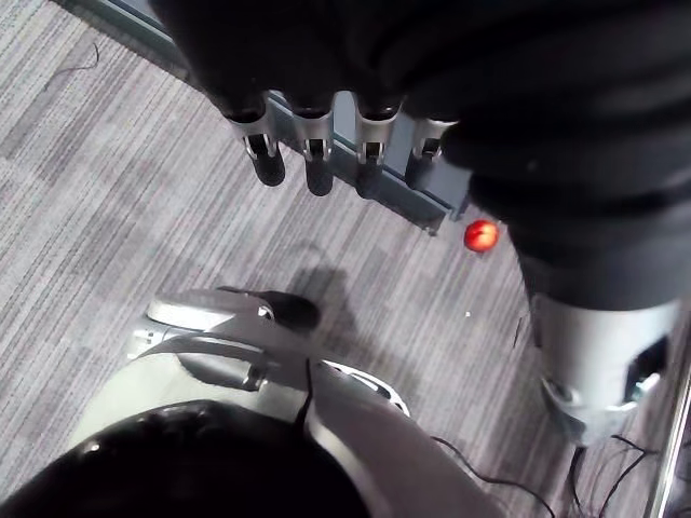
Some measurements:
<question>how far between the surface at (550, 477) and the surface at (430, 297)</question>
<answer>Roughly 43.8 centimetres in a straight line.</answer>
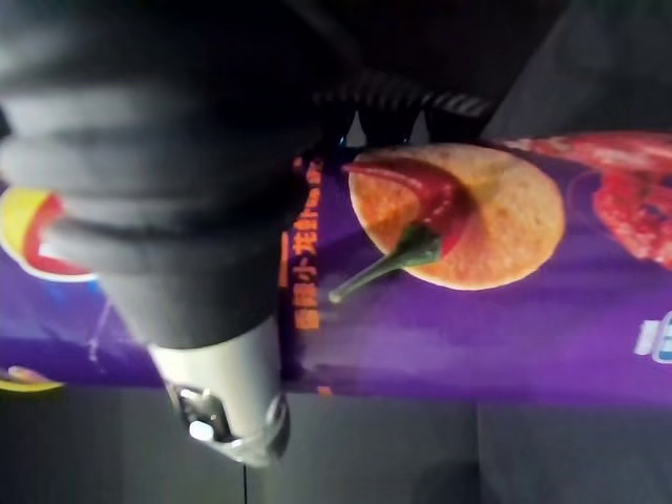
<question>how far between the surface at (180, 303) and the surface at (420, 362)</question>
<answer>Roughly 5.6 centimetres in a straight line.</answer>
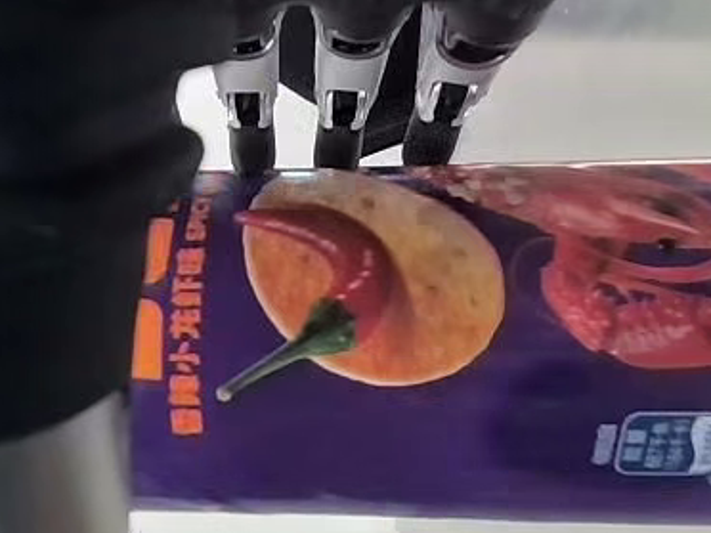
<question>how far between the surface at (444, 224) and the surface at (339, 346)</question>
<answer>Roughly 2.6 centimetres in a straight line.</answer>
